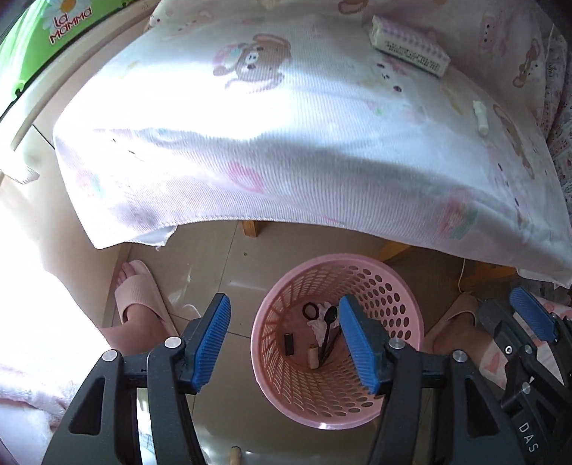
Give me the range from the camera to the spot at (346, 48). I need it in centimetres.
about 13.5 centimetres
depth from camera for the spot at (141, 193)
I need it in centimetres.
about 14.9 centimetres
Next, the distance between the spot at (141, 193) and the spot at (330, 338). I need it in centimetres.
about 45.0 centimetres
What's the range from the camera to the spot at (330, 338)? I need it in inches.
about 17.8 inches
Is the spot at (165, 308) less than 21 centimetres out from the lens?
no
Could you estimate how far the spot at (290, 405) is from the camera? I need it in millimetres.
about 236 millimetres
